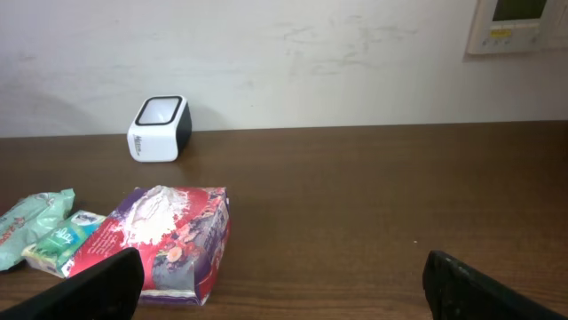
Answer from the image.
Which way should the end effector shift to line up with the teal pack at [48, 253], left or right? Tell me briefly. Answer: Going by the photo, left.
What's the forward offset of the teal pack at [48, 253] from the fingertips along the tool axis? Tell me briefly. Answer: Roughly 15.8 centimetres ahead of the tips.
